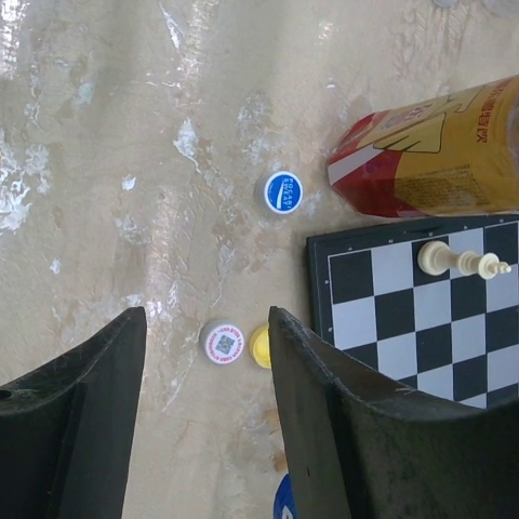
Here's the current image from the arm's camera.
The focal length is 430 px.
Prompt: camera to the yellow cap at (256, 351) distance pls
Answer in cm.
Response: Approx. 31.0 centimeters

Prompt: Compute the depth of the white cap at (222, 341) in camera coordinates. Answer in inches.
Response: Approx. 11.6 inches

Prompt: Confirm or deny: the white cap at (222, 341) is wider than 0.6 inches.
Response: Yes

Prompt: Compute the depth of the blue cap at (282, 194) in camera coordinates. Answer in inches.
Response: Approx. 11.4 inches

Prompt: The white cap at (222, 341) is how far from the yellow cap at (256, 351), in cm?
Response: Approx. 3.1 centimeters

